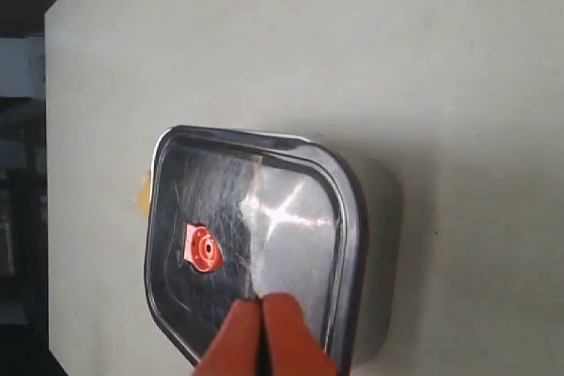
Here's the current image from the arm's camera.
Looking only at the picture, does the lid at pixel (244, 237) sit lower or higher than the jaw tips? Higher.
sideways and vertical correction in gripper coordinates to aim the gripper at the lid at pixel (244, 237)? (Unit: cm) 1.0 cm to the left; 4.0 cm down.
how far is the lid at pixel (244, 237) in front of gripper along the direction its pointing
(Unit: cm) 15.2 cm.
